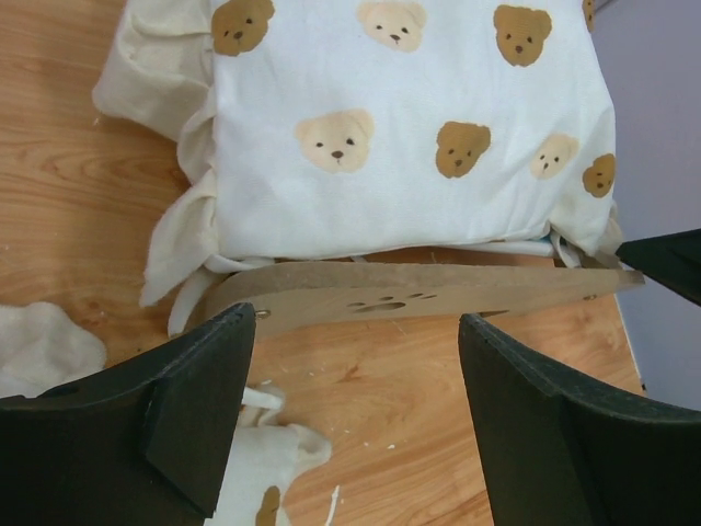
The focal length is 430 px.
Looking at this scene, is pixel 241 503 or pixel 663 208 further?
pixel 663 208

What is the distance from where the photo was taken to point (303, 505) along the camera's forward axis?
1.002 ft

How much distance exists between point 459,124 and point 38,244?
0.26 metres

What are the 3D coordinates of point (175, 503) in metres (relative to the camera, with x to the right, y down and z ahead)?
(-0.038, 0.050, 0.090)

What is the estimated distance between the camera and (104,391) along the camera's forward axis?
0.243ft

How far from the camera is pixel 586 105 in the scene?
28.0 centimetres

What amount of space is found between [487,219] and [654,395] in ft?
2.09

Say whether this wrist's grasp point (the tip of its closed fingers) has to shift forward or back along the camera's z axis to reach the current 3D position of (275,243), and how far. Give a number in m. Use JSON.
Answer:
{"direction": "forward", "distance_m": 0.053}

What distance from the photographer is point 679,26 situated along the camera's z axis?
651 mm

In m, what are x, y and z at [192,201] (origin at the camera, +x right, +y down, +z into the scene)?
(-0.077, -0.031, 0.200)

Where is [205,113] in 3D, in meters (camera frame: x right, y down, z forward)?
(-0.077, -0.077, 0.215)

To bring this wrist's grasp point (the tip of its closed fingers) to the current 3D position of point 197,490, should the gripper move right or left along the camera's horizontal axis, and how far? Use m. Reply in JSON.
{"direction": "left", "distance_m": 0.038}

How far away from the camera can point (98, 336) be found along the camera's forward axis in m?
0.26

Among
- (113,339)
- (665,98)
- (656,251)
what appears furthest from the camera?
(665,98)

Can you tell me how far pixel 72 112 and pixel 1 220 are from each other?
0.288ft

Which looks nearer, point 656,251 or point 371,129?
point 371,129

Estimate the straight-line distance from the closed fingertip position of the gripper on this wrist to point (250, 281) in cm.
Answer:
6.6

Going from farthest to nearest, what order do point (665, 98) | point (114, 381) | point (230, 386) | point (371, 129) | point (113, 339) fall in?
point (665, 98) → point (113, 339) → point (371, 129) → point (230, 386) → point (114, 381)

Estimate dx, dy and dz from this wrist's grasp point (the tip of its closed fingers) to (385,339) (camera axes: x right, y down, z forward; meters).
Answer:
(0.026, 0.047, 0.237)

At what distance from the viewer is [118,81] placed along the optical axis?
0.23 metres

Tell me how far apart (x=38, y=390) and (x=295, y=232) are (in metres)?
0.15

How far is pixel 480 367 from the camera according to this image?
123mm

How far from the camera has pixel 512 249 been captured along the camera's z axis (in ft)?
1.13

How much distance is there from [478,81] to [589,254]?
0.726 feet

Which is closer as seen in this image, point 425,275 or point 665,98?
point 425,275

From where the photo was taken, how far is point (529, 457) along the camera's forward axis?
0.287 feet

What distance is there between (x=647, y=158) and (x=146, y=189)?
74.9 centimetres
